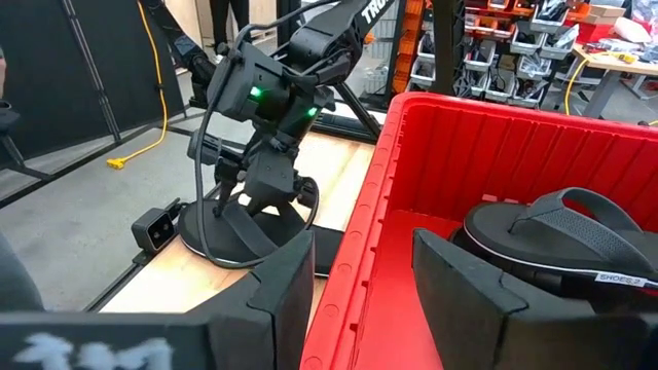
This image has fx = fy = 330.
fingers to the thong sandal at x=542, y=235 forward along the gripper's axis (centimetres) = 26.4
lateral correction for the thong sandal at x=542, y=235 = right
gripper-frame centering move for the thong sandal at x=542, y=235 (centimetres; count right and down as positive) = [25.0, 14.3]
